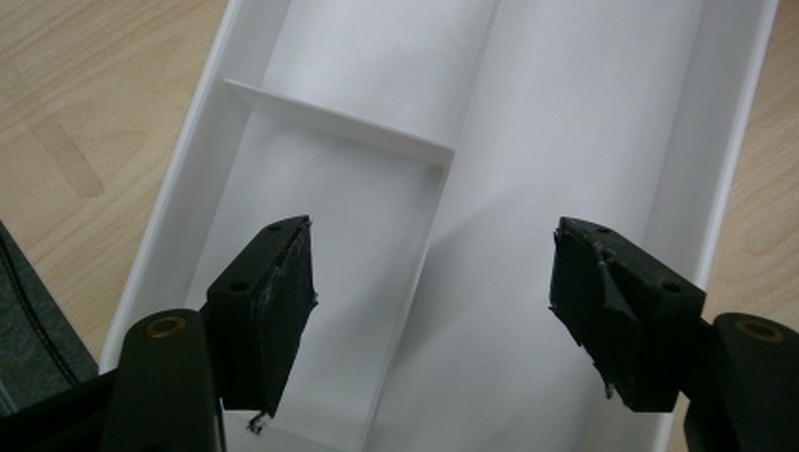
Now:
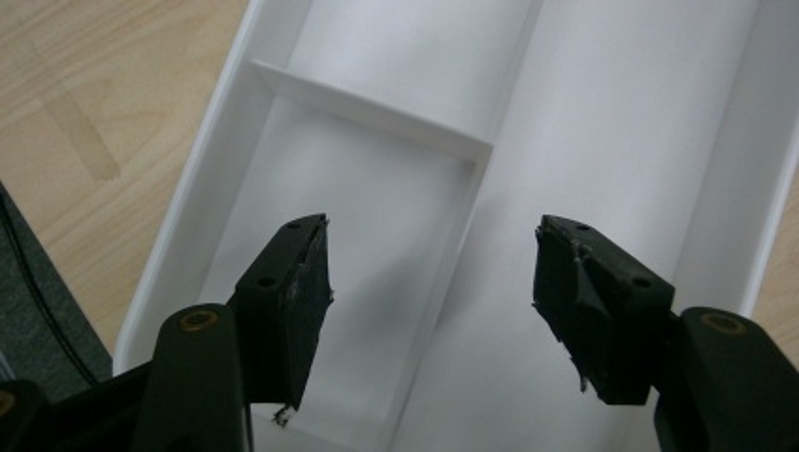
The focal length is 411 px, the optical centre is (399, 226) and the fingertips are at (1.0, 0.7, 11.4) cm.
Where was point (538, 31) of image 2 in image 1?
[497, 42]
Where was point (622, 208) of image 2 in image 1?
[583, 209]
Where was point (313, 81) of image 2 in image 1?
[285, 98]
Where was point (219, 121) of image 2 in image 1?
[195, 137]
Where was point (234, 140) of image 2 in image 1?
[211, 155]
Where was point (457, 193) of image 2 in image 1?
[426, 197]
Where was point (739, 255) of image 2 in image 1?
[690, 246]
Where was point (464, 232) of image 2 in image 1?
[430, 235]
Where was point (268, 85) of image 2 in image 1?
[242, 102]
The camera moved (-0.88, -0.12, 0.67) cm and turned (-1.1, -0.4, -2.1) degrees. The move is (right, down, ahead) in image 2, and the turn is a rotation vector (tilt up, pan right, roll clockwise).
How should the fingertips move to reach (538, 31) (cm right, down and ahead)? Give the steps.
In image 1: (497, 42)
Lens distortion: small
Corrected for the turn = (497, 42) rotated by (1.1, 0.4, 2.1) degrees = (508, 36)
Disparity in x = 508 - 538 = -30 px
Pixels from centre = 508 - 399 = 109 px
Depth = (focal length · move right - pixels from centre · move ahead) / disparity = (411 · (-0.88) - 109 · 0.67) / (-30) = (-361.68 - 73.03) / (-30) = -434.71 / (-30) = 14.5 cm
Right of the camera = (x - centre x) · depth / focal length = (538 - 399) · 14.5 / 411 = 4.9 cm
Down from the camera = (y - centre y) · depth / focal length = (31 - 226) · 14.5 / 411 = -6.9 cm
From the fingertips = (right, down, depth) - fingertips = (4.9, -6.9, 14.5) - (1.0, 0.7, 11.4) = (3.9, -7.6, 3.1) cm
Between the fingers? no
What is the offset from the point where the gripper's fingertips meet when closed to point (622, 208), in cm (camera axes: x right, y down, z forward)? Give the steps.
In image 1: (583, 209)
Lens distortion: small
Corrected for the turn = (583, 209) rotated by (1.1, 0.4, 2.1) degrees = (587, 208)
Disparity in x = 587 - 622 = -35 px
Pixels from centre = 587 - 399 = 188 px
Depth = (focal length · move right - pixels from centre · move ahead) / disparity = (411 · (-0.88) - 188 · 0.67) / (-35) = (-361.68 - 125.96) / (-35) = -487.64 / (-35) = 13.9 cm
Right of the camera = (x - centre x) · depth / focal length = (622 - 399) · 13.9 / 411 = 7.5 cm
Down from the camera = (y - centre y) · depth / focal length = (208 - 226) · 13.9 / 411 = -0.6 cm
From the fingertips = (right, down, depth) - fingertips = (7.5, -0.6, 13.9) - (1.0, 0.7, 11.4) = (6.5, -1.3, 2.5) cm
Between the fingers? no
